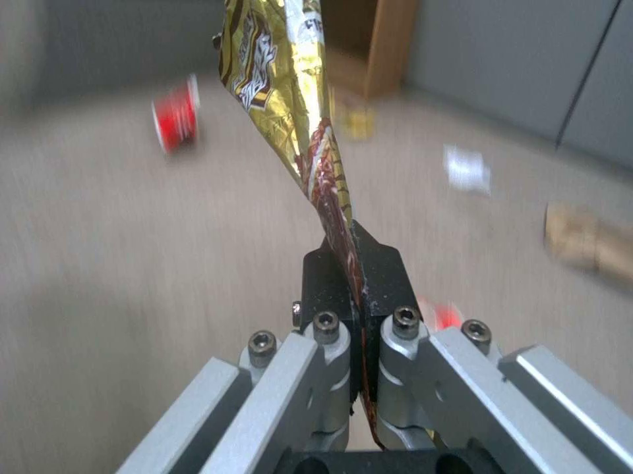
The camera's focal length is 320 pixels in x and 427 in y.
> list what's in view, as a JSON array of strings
["gold and brown wrapper", "gripper", "red and white cylindrical item", "small white item", "brown item", "yellow item", "partly hidden red and white item", "wooden furniture", "grey panels", "floor"]
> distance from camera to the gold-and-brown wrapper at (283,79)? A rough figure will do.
5 in
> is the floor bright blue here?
No, it's beige/greyish-brown.
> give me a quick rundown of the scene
A metal gripper is holding a shiny wrapper above a carpet-like floor. Several blurry items are scattered on the floor, looking like litter. Grey panels and a piece of wooden furniture are in the background.
